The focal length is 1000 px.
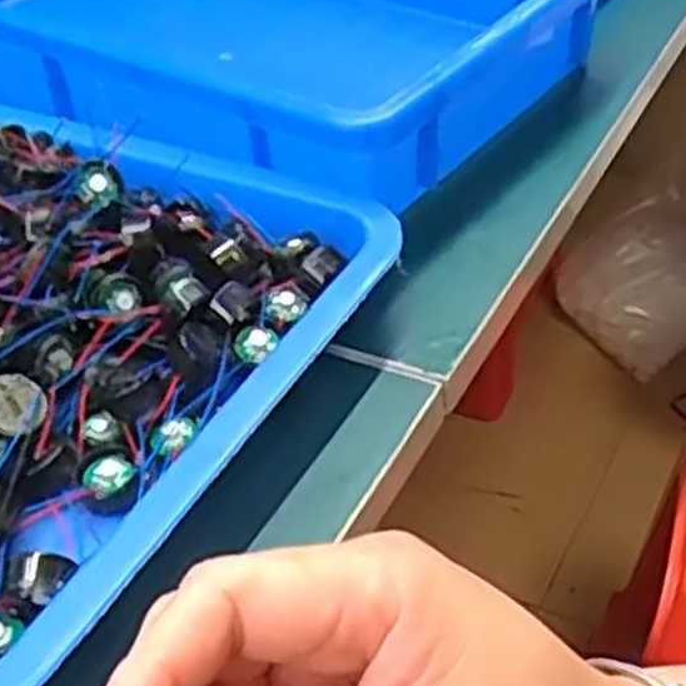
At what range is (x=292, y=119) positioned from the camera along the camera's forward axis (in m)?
0.41

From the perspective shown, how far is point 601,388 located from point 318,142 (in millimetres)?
1049

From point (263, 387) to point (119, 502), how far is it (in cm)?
5.9

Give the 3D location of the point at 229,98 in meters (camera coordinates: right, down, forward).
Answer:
(-0.045, -0.098, 0.423)

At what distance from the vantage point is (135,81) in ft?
1.48

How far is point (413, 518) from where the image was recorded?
1.28 metres

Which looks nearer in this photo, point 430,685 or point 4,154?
point 430,685

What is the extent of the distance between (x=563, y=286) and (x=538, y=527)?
44.3cm

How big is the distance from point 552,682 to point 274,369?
0.15 meters

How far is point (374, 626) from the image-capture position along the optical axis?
0.21m

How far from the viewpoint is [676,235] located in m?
1.50

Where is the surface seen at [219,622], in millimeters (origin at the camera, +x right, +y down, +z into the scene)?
(-25, 57, 203)

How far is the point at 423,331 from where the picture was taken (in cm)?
39.7

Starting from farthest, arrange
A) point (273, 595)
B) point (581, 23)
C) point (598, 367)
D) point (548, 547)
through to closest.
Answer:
point (598, 367)
point (548, 547)
point (581, 23)
point (273, 595)

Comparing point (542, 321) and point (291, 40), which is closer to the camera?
point (291, 40)

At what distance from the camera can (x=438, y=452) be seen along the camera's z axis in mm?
1332

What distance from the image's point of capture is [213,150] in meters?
0.44

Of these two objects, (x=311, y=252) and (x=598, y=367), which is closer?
(x=311, y=252)

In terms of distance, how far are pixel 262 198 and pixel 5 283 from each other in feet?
0.36

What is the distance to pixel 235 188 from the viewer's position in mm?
426

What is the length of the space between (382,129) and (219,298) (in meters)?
0.10

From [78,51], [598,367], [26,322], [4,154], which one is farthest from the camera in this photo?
[598,367]

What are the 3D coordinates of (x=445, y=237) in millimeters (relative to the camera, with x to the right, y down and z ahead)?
(45, -46, 443)
